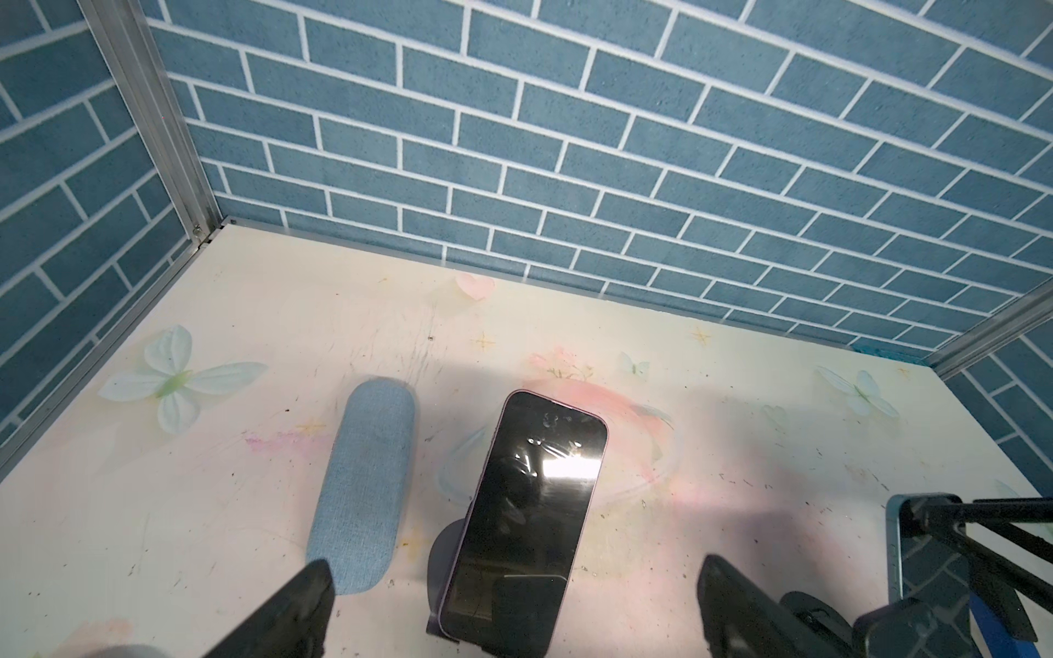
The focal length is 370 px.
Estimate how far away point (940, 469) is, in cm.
48.6
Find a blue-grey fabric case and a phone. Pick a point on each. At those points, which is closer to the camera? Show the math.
Blue-grey fabric case: at (365, 489), depth ≈ 28.0 cm
Phone: at (524, 513), depth ≈ 23.0 cm
Depths: 23.0 < 28.0
Answer: phone
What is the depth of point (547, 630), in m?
0.224
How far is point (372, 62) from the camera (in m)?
0.371
